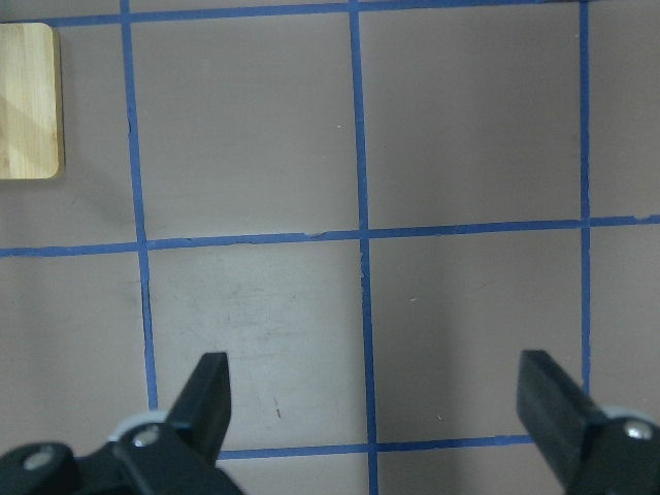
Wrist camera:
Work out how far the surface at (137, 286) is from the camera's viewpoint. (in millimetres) 526 mm
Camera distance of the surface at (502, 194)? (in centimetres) 52.1 cm
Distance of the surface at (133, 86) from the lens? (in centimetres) 51.1 cm
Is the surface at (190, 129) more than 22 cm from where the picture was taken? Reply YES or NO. YES
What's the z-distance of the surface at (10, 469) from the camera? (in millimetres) 90 mm
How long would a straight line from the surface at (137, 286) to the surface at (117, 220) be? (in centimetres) 7.5 cm
